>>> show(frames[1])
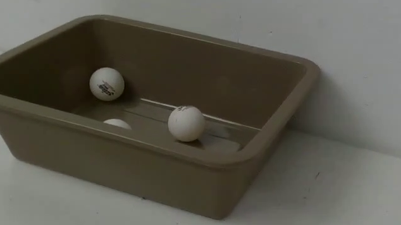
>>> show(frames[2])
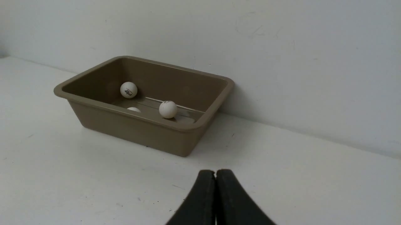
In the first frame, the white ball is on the left.
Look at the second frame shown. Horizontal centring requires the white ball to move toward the right.
